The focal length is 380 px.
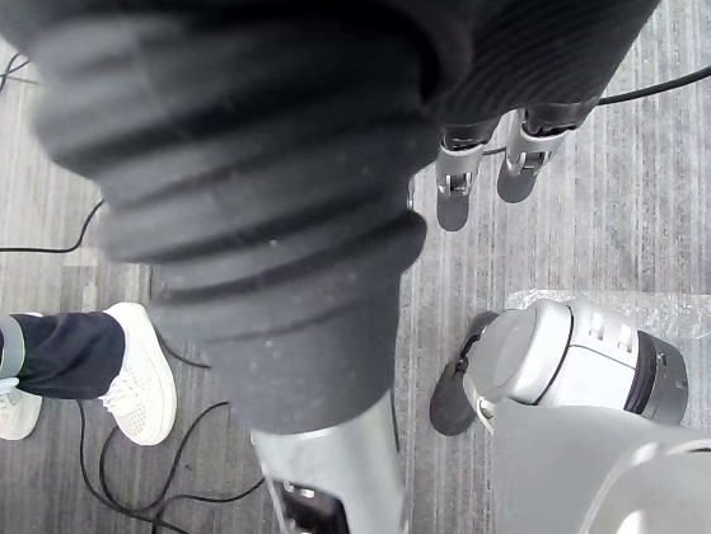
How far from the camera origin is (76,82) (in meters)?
0.048

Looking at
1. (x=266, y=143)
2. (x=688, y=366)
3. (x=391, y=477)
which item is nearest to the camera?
(x=266, y=143)

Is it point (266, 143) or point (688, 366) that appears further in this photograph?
point (688, 366)

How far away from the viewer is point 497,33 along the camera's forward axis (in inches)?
2.66

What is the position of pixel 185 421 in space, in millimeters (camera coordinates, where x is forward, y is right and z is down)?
(670, -308, 279)

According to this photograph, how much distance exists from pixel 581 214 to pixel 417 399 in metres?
0.357

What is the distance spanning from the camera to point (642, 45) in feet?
1.858

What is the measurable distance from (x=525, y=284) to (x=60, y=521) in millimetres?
971

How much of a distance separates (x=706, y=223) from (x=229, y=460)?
79.7cm

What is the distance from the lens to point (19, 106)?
2.933 feet

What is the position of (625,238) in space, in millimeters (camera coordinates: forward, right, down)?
(546, 370, -38)

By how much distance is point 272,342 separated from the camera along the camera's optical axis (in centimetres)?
5.9

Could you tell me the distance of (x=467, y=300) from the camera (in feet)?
1.909

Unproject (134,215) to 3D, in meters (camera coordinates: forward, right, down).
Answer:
(0.054, -0.031, -0.007)

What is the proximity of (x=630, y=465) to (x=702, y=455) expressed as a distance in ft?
0.058

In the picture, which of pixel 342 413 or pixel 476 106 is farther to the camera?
pixel 476 106

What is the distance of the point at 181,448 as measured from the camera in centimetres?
66.5

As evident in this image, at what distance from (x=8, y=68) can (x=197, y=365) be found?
896mm

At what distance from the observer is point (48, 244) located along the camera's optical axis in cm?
81.6

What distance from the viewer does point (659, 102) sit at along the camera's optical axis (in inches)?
21.88

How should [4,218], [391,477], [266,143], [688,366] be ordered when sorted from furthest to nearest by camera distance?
[4,218] > [688,366] > [391,477] > [266,143]

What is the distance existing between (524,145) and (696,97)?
0.595 m

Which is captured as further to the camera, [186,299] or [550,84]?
[550,84]
